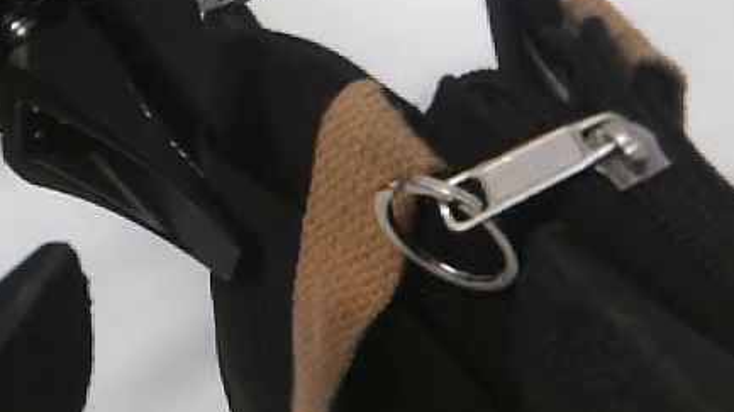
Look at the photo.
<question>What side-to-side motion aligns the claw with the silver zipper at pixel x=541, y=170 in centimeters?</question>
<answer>3 centimeters right</answer>
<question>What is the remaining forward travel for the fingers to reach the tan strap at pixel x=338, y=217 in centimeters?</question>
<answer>around 3 centimeters</answer>
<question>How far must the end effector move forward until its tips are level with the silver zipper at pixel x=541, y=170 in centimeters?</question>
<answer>around 1 centimeter</answer>
